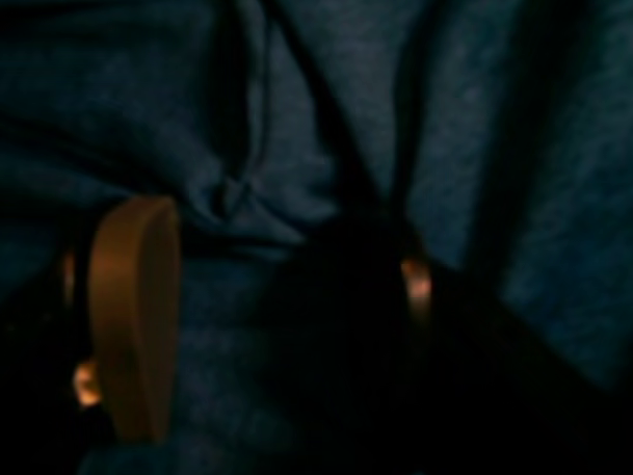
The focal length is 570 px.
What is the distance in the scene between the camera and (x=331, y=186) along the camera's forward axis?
0.383 feet

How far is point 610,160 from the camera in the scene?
11.5cm

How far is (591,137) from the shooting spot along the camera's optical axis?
4.53 inches

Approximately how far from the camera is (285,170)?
11.5cm

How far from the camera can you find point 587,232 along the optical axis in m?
0.114

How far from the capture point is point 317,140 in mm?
118

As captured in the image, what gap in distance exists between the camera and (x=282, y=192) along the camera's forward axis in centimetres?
11.4

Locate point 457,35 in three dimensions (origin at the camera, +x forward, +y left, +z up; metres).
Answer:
(0.120, -0.028, 0.040)

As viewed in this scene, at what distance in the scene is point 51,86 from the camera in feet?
0.402

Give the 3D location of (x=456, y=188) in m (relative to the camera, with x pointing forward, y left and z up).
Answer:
(0.117, -0.027, 0.009)

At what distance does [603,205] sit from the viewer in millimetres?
114
